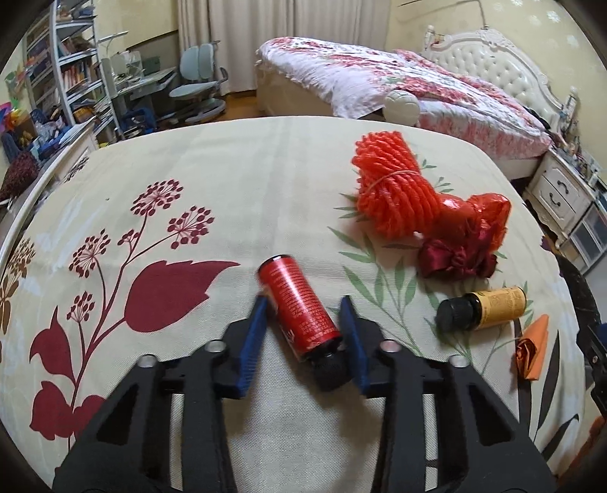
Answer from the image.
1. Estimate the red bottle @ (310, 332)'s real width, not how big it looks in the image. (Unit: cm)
2.2 cm
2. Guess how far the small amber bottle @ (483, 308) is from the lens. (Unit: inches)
3.9 in
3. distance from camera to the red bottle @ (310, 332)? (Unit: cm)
9.6 cm
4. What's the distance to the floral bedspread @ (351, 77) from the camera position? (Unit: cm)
53.0 cm
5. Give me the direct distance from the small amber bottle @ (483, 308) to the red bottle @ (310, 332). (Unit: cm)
9.8 cm
